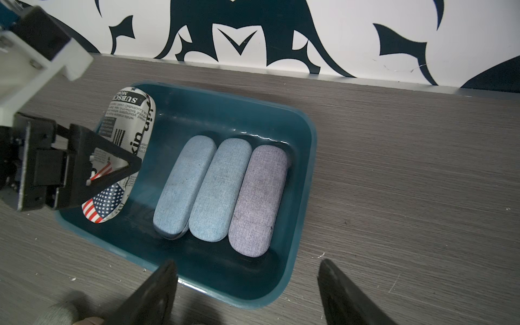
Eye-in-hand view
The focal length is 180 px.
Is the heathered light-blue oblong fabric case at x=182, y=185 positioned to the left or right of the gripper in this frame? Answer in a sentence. Relative to the end effector, the heathered light-blue oblong fabric case at x=182, y=185 falls on the left.
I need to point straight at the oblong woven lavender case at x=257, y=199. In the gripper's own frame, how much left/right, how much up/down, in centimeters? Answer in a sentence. The sideways and vertical offset from the gripper's axis to the oblong woven lavender case at x=257, y=199 is 0.8 cm to the right and 6.6 cm down.
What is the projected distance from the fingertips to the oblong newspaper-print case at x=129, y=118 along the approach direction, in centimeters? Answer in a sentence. Projected onto the approach axis, the distance from the fingertips to the oblong newspaper-print case at x=129, y=118 comes to 17.2 cm.
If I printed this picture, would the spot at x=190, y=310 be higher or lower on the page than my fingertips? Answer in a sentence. In the picture, the spot at x=190, y=310 appears lower than the fingertips.
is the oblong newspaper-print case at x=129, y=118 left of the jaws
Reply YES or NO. YES
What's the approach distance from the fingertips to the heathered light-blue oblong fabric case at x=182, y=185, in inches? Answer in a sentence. The approach depth from the fingertips to the heathered light-blue oblong fabric case at x=182, y=185 is about 6.9 in.
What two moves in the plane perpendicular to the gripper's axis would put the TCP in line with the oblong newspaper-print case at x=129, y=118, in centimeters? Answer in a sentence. To center the oblong newspaper-print case at x=129, y=118 on the tool axis, the gripper moves 15.8 cm to the left and 3.2 cm up.
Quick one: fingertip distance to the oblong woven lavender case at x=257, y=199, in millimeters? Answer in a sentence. The straight-line distance between the gripper tips and the oblong woven lavender case at x=257, y=199 is 158 mm.
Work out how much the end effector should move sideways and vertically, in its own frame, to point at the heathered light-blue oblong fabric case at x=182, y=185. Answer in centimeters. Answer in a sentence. The sideways and vertical offset from the gripper's axis to the heathered light-blue oblong fabric case at x=182, y=185 is 10.6 cm to the left and 6.6 cm down.
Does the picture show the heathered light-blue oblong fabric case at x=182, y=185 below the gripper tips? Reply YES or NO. NO.
